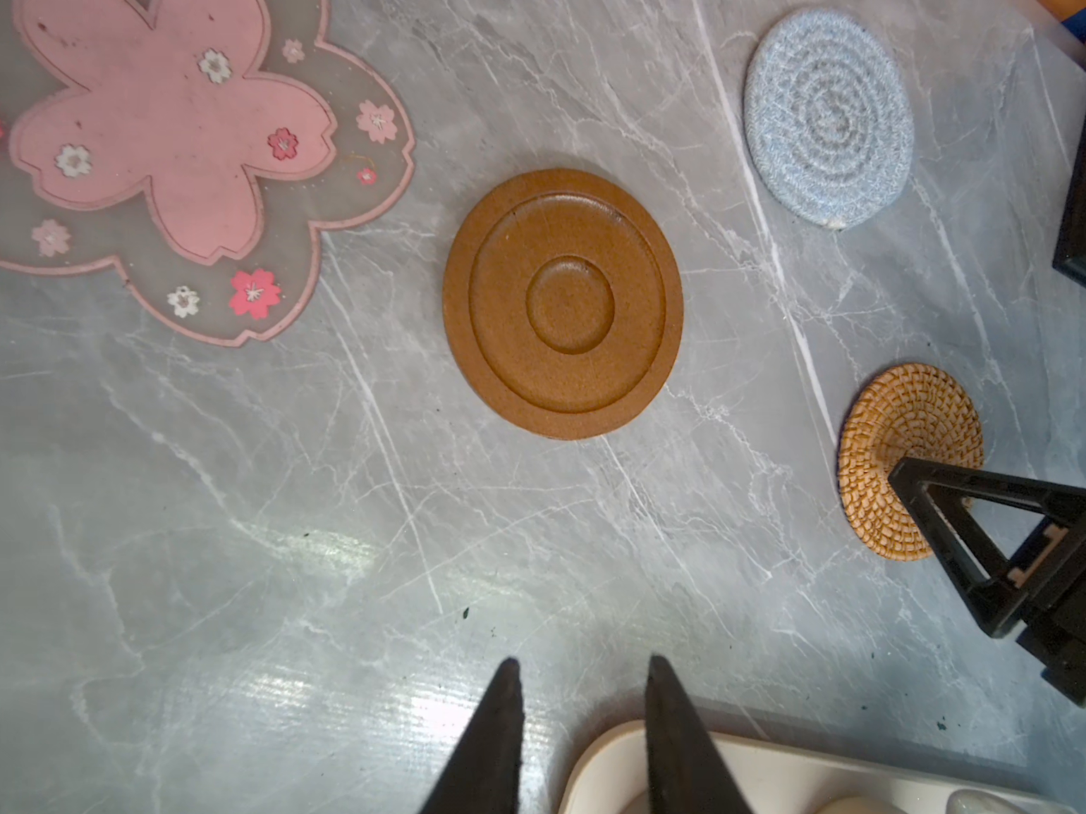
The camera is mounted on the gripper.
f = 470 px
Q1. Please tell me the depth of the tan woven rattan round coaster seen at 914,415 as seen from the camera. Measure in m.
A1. 0.273 m

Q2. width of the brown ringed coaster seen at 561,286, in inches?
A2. 4.2 in

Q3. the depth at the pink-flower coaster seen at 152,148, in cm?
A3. 17.1 cm

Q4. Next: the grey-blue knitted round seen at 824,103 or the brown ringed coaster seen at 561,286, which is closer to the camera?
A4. The brown ringed coaster

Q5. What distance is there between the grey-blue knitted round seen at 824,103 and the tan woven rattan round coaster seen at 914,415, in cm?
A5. 16.7 cm

